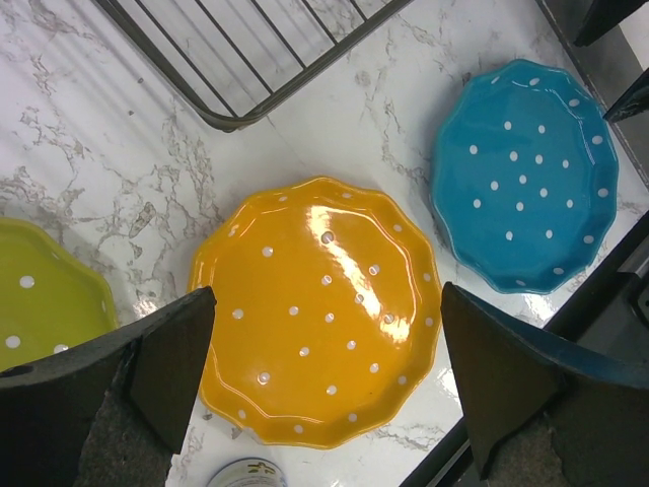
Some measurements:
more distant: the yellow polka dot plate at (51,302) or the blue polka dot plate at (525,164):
blue polka dot plate
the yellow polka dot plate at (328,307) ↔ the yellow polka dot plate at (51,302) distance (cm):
18.1
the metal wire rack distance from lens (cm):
28.1
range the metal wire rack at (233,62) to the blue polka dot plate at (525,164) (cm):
25.7
